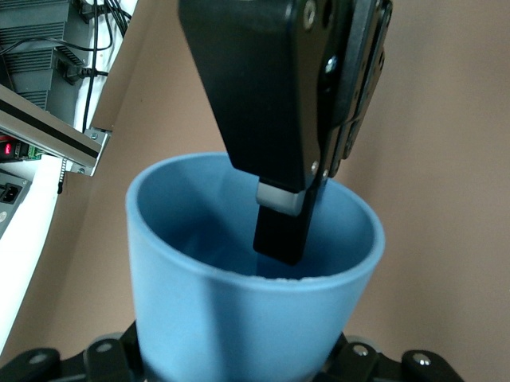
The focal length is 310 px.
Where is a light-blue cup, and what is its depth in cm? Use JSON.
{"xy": [227, 313], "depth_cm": 8.0}
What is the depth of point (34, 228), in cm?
45.9
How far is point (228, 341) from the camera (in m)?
0.085
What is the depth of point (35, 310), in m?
0.443
